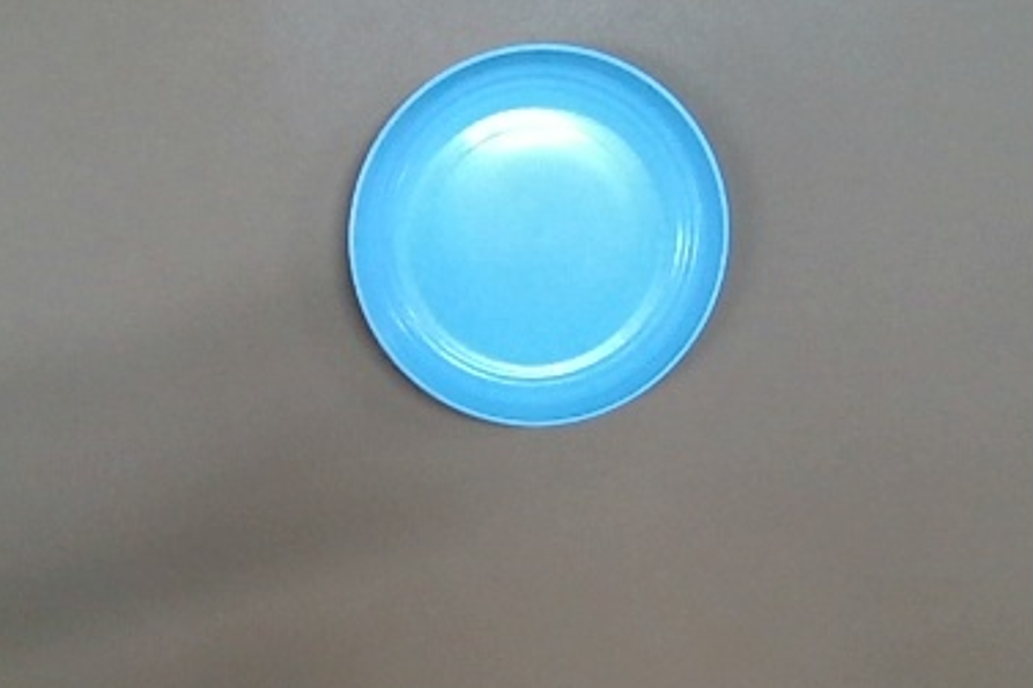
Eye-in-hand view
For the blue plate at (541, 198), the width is 19.8 centimetres.
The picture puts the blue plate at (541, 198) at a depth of 56.4 centimetres.
